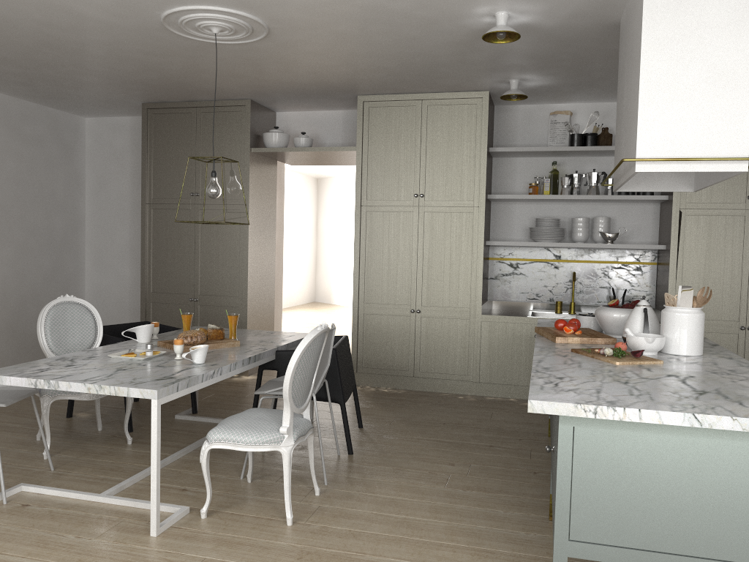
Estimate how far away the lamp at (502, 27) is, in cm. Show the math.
Endpoints: (482, 36), (520, 36)
Actual size ≈ 19.8 cm
Size in the image = 520 − 482 = 38 px
Focal length ≈ 650 px
Distance = focal length × actual size ÷ size in the image = 650 × 19.8 ÷ 38 = 338.7 cm
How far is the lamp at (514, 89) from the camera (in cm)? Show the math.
Endpoints: (500, 97), (527, 97)
Actual size ≈ 19.7 cm
Size in the image = 527 − 500 = 27 px
Distance = focal length × actual size ÷ size in the image = 650 × 19.7 ÷ 27 = 474.3 cm
